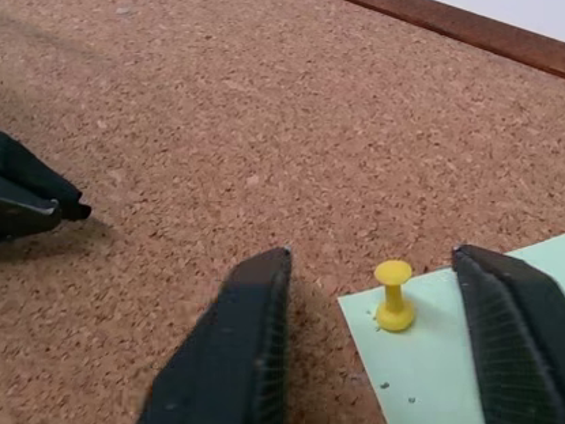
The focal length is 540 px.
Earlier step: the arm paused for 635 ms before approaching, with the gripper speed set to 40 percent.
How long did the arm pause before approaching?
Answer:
It paused for 635 ms.
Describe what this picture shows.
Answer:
A gripper's dark fingers reach over a cork surface where a yellow pushpin is stuck in the corner of a pale green sheet of paper, with another dark object at the left edge.
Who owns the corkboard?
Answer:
Can't tell from the photo.
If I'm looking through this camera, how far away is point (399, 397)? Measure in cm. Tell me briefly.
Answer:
9.0 centimeters or so.
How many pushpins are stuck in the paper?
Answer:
There is one pushpin in the paper.
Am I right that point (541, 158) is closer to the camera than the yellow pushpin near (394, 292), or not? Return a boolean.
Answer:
False
